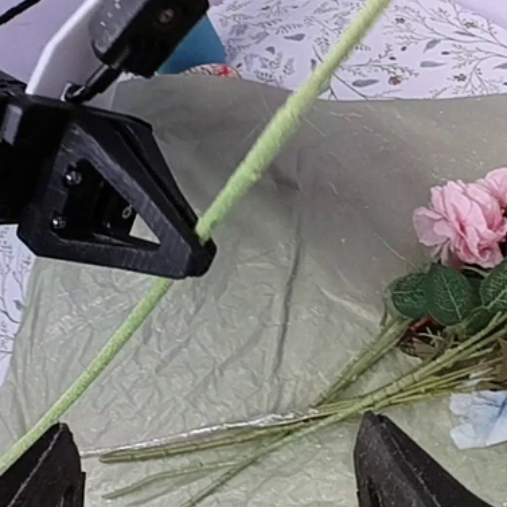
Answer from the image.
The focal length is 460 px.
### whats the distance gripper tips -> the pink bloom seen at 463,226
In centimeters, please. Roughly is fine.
25 cm.

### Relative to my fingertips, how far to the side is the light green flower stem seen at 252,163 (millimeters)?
Right: 13 mm.

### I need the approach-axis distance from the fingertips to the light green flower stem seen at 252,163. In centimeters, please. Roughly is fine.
10 cm.

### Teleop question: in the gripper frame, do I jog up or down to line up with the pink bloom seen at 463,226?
Down.

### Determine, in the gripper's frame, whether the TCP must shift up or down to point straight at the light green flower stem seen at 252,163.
Up.

